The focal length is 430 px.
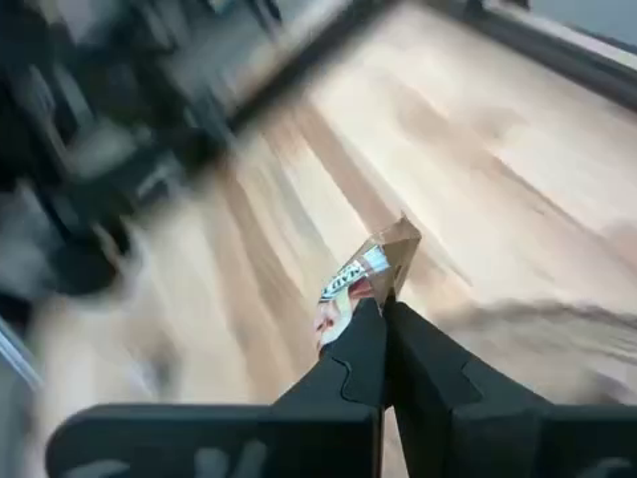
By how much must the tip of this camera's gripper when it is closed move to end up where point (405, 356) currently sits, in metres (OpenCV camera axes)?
(-0.001, 0.003, -0.028)

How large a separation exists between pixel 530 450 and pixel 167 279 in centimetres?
56.0

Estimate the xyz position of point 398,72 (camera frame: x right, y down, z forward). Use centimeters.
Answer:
(9.6, -19.8, 50.6)

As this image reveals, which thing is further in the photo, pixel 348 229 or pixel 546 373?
pixel 348 229

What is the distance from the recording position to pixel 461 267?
1.117 feet

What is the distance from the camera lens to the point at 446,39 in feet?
1.60

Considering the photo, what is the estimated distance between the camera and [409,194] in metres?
0.41

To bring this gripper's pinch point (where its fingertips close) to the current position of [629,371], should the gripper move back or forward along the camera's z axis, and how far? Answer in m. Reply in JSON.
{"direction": "forward", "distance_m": 0.134}

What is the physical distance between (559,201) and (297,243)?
25.1 cm

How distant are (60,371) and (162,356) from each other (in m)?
0.20

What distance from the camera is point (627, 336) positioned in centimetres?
25.1

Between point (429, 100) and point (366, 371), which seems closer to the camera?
point (366, 371)

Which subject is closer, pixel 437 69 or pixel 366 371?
pixel 366 371

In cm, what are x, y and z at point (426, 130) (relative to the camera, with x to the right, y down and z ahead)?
(11.1, -11.1, 43.4)

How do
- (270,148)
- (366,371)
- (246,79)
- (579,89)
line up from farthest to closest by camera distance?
(246,79) > (270,148) > (579,89) > (366,371)

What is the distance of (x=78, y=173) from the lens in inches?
9.06

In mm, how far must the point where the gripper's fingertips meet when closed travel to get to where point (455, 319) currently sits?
232

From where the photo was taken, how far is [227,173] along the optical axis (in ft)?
1.97

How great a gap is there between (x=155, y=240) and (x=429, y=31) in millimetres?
454

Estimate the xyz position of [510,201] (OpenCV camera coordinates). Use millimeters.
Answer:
(158, -31, 344)

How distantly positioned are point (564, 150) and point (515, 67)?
0.12 metres

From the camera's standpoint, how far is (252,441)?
0.04m

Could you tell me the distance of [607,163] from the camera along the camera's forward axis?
0.31 m

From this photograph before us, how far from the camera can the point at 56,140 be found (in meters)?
0.23

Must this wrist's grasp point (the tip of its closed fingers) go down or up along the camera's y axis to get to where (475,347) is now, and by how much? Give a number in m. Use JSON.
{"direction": "down", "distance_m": 0.058}

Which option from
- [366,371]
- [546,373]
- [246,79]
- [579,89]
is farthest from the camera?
[246,79]

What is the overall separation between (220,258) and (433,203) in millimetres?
262
